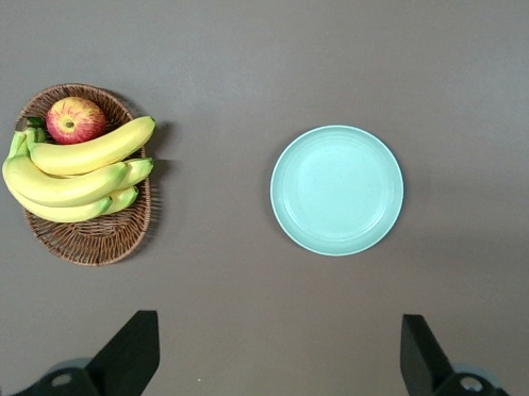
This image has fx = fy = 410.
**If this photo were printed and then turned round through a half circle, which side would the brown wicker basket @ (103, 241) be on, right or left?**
Right

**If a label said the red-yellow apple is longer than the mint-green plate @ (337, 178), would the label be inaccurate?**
Yes

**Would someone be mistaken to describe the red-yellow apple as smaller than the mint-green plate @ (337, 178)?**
No

